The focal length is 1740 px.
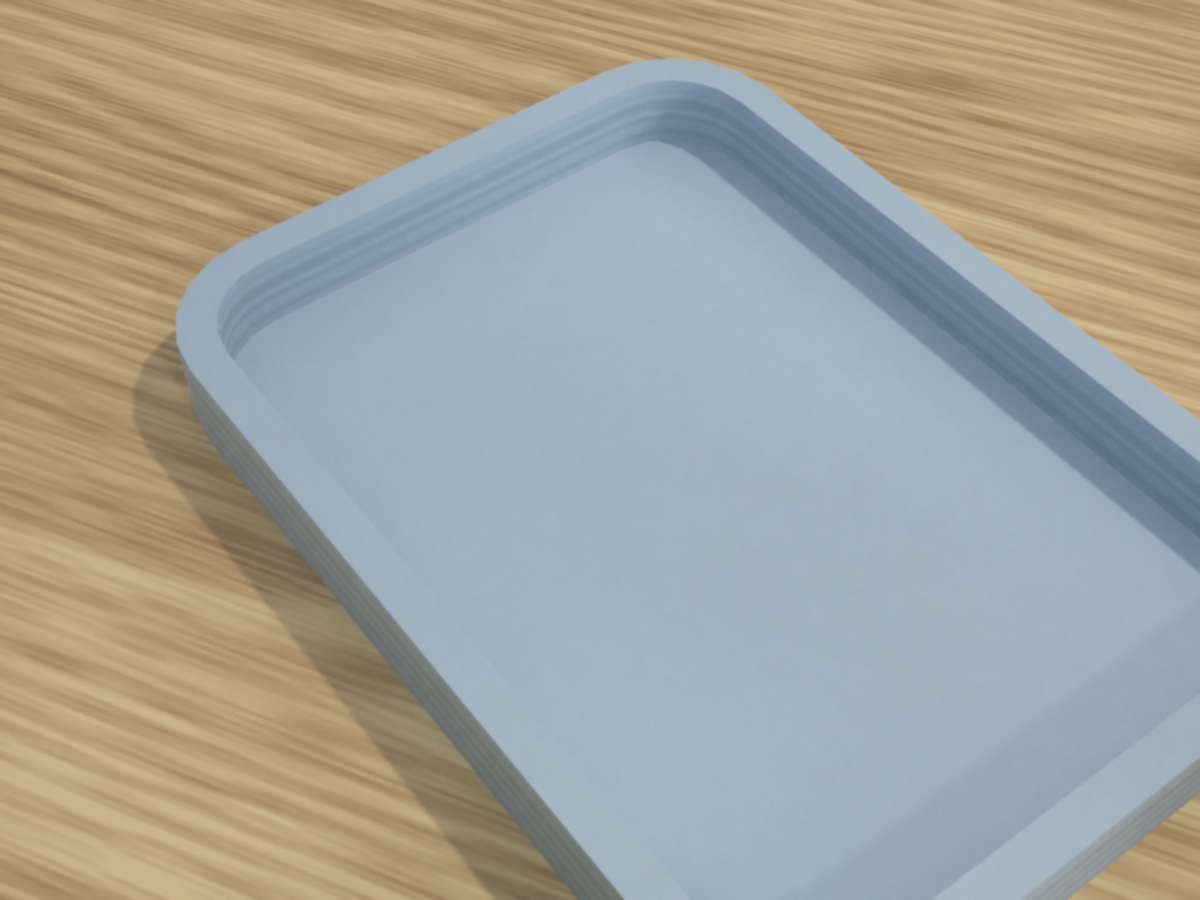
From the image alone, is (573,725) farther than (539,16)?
No

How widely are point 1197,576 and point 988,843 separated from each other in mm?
66

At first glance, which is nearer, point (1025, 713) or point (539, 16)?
point (1025, 713)

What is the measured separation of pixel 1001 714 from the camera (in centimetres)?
27.7

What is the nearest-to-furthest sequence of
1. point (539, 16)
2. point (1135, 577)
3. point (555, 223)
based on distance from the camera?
point (1135, 577), point (555, 223), point (539, 16)

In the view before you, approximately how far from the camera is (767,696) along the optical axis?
0.917 feet

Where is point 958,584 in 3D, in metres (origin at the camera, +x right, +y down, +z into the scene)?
(0.061, 0.023, 0.294)

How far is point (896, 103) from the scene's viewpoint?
15.05 inches

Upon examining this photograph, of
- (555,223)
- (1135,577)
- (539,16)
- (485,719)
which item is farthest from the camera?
(539,16)

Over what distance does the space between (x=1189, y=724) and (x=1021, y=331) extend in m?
0.084

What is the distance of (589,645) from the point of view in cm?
28.6

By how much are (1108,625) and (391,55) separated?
0.675 ft

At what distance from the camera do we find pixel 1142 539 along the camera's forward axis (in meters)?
0.300

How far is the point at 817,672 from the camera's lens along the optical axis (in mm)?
282

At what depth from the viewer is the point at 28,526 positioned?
1.002 ft

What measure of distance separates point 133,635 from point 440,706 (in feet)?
0.186

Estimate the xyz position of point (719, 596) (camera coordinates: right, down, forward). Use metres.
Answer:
(0.020, 0.025, 0.292)

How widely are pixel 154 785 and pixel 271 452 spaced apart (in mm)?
58

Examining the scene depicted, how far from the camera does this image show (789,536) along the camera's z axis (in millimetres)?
301

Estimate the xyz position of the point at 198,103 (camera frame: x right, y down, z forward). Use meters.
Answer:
(-0.088, -0.076, 0.382)

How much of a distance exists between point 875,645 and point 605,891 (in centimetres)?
6.7

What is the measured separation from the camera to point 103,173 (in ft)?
1.203
